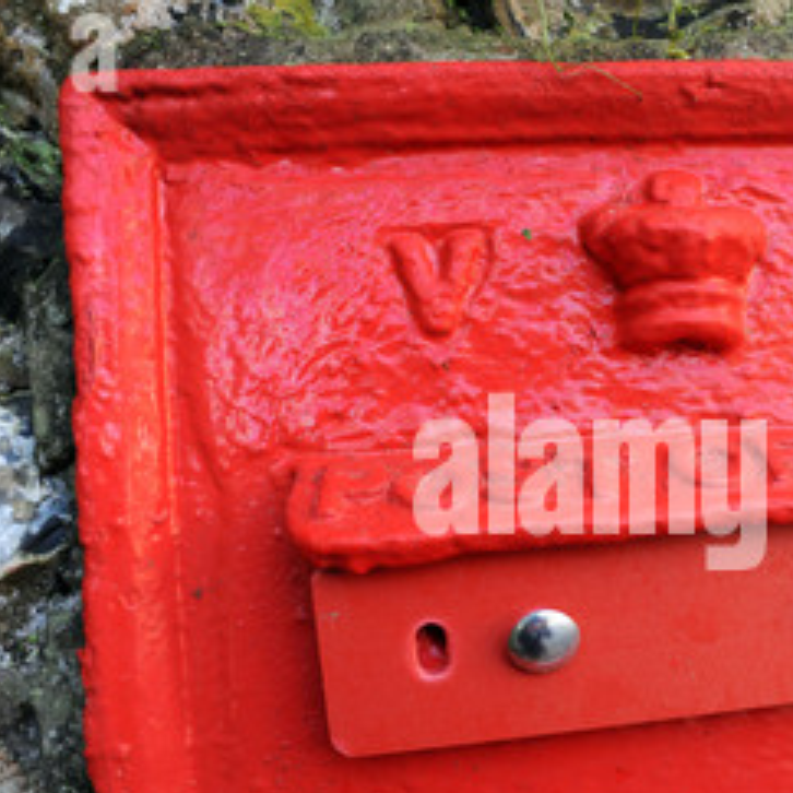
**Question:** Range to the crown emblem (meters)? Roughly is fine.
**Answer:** Approximately 0.33 m.

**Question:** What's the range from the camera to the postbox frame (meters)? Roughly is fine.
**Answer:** Approximately 0.34 m.

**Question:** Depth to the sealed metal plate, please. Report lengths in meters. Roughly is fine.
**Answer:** Approximately 0.32 m.

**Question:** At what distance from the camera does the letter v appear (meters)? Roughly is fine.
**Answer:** Approximately 0.33 m.

